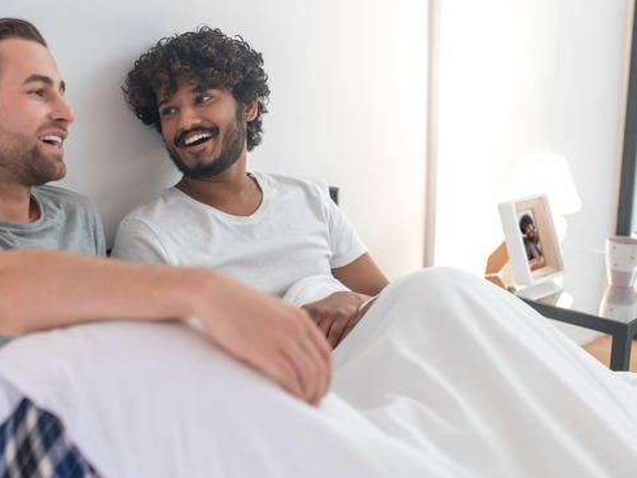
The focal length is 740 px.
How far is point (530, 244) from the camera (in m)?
2.10
